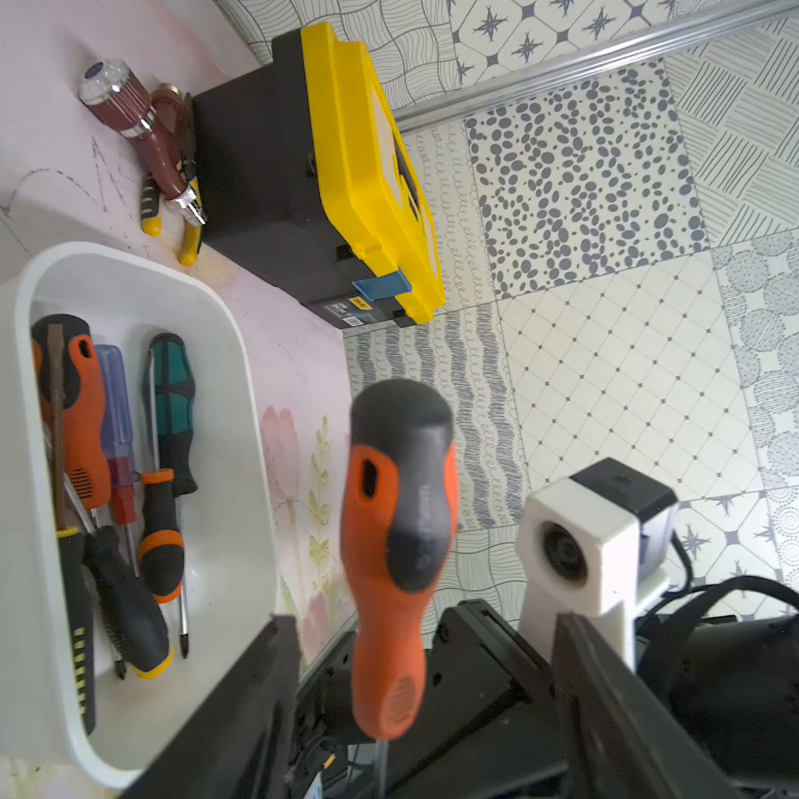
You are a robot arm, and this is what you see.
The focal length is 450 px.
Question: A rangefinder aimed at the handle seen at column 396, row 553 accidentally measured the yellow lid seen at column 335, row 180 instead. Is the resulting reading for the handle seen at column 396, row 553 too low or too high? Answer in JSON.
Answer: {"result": "too high"}

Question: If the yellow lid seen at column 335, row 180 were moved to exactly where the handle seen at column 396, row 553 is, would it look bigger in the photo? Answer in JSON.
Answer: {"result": "yes"}

